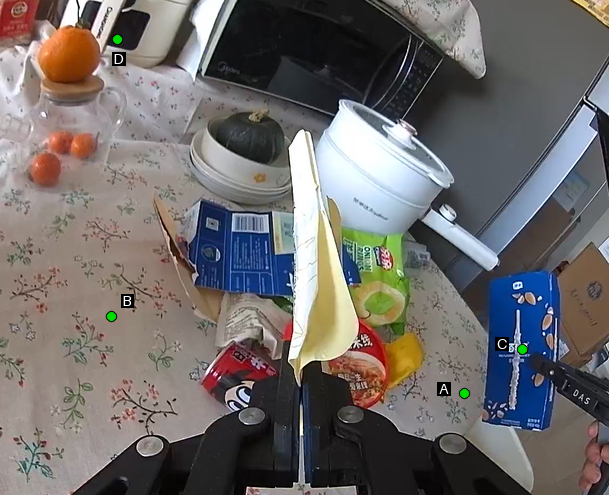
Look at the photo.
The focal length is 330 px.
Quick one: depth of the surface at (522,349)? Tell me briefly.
The camera is 31.3 cm from the surface at (522,349).
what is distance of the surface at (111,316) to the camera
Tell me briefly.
Roughly 26.2 cm from the viewpoint.
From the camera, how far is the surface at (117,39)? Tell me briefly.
I'd say 41.6 cm.
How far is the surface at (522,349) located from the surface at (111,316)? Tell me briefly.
Best guess: 44.7 cm.
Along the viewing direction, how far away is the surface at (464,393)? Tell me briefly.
Somewhere near 40.9 cm.
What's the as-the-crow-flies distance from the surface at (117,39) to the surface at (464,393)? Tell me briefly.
It's about 80.6 cm.
